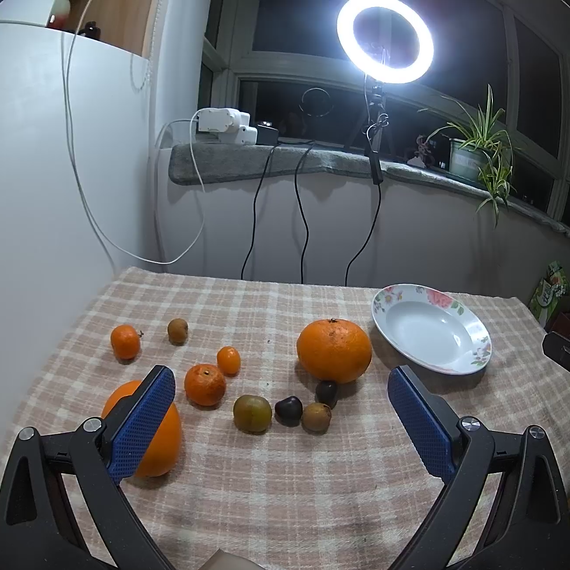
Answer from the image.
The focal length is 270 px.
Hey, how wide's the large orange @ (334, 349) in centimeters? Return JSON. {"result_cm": 6.9}
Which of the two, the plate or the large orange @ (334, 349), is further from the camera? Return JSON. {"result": "plate"}
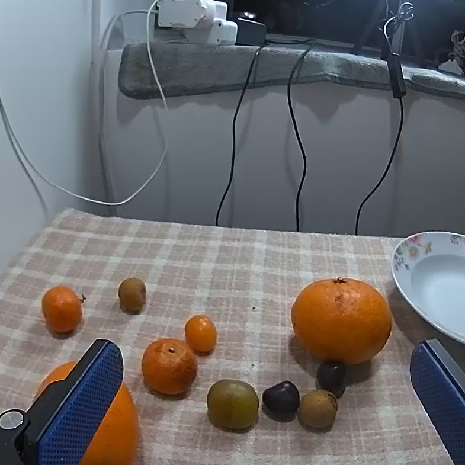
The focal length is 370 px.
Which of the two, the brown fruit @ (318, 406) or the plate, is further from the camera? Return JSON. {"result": "plate"}
